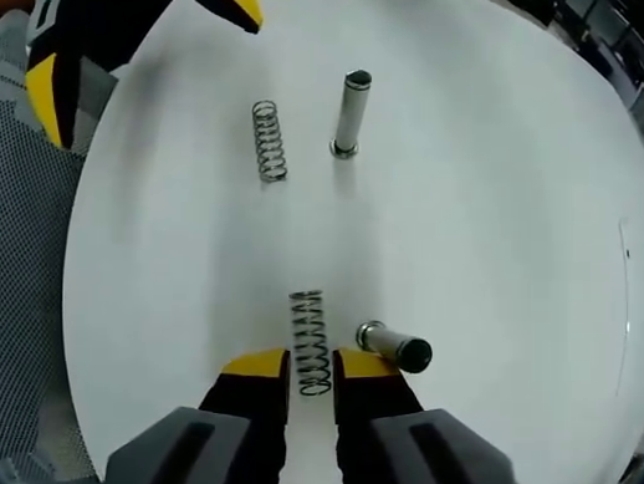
The estimated depth of the point at 132,194 from the camera is 14 cm.
The point at 459,120 is at a depth of 16 cm.
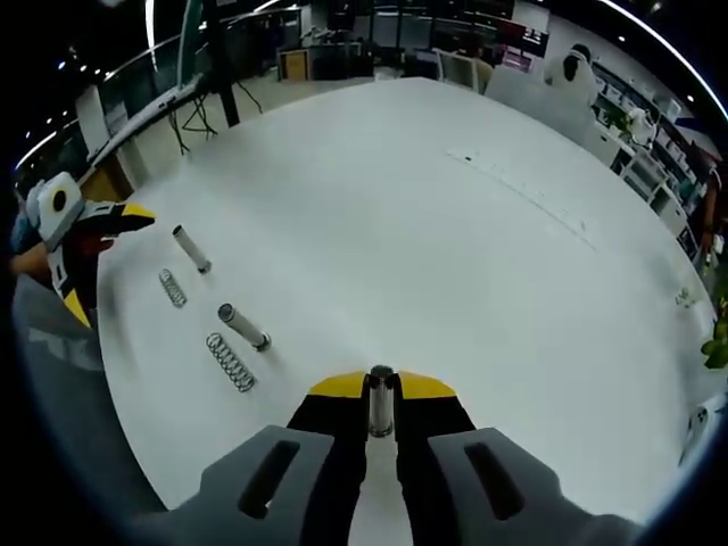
The estimated depth of the point at 204,436 from the camera is 12 cm.
The point at 444,256 is at a depth of 22 cm.
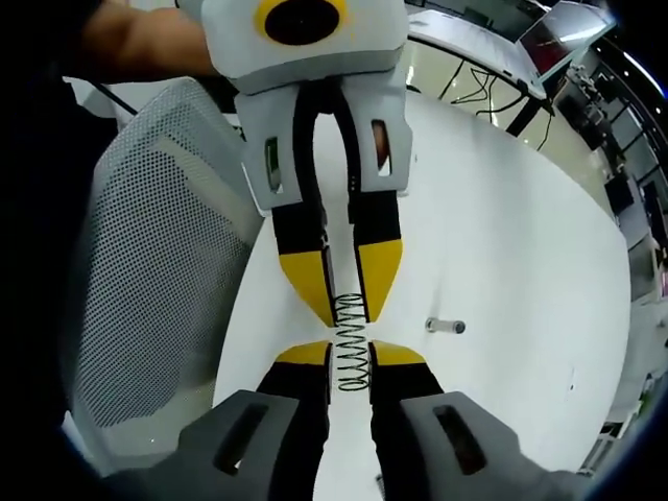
The estimated depth of the point at 315,270 from the camera is 10 cm.
The point at 299,73 is at a depth of 7 cm.
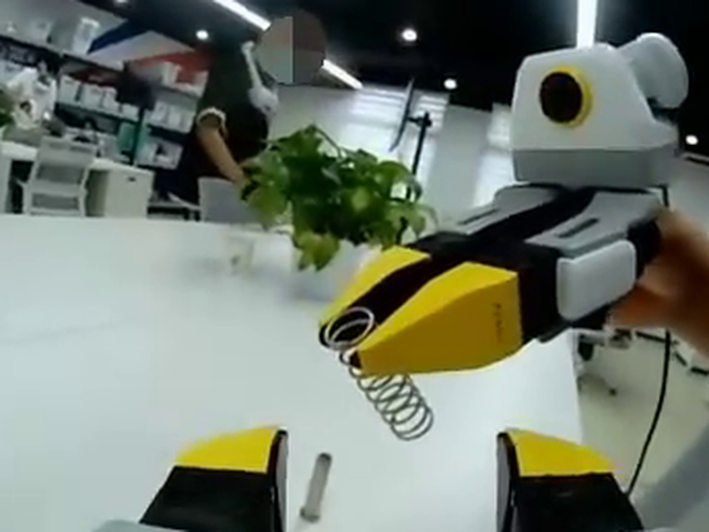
The estimated depth of the point at 526,458 from the camera is 9 cm.
The point at 615,64 is at a depth of 14 cm.
